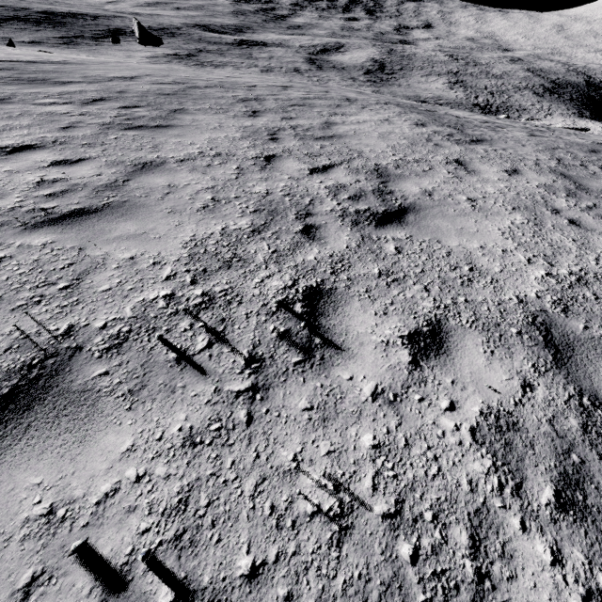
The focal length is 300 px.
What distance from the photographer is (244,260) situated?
3.23 metres

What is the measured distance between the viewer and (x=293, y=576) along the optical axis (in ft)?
4.55

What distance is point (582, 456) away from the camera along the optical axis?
191 centimetres

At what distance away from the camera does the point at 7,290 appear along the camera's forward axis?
2.60m

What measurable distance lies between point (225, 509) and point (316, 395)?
84cm

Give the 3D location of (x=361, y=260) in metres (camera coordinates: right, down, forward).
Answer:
(0.69, -0.46, 3.42)

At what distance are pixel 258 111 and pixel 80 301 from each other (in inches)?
333

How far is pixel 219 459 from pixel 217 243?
2.22m

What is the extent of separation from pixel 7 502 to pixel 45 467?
186 mm

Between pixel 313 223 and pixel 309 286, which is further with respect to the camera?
pixel 313 223

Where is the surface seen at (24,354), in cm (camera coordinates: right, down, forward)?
(-197, 38, 215)

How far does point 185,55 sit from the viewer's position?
196 feet

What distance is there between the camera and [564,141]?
9625 millimetres

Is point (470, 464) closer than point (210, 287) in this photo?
Yes

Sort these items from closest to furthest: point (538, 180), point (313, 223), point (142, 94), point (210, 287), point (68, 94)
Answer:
point (210, 287), point (313, 223), point (538, 180), point (68, 94), point (142, 94)

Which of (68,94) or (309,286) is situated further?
(68,94)

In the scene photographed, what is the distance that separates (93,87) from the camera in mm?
9141

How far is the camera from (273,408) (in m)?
1.99

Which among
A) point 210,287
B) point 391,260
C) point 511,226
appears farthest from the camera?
point 511,226

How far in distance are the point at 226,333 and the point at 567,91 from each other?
110 metres

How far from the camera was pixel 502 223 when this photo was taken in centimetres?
440

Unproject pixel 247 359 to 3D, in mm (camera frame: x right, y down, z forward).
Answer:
(-401, 443, 2270)

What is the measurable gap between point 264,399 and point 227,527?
2.36 ft
